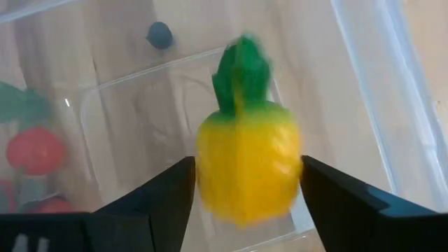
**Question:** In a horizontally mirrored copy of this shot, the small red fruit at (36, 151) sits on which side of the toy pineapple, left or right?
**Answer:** right

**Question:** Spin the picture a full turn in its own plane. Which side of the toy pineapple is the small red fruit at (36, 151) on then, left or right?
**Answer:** left

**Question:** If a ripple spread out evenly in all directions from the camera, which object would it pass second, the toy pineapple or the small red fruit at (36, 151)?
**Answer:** the small red fruit

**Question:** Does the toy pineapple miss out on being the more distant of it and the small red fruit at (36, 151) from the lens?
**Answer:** yes

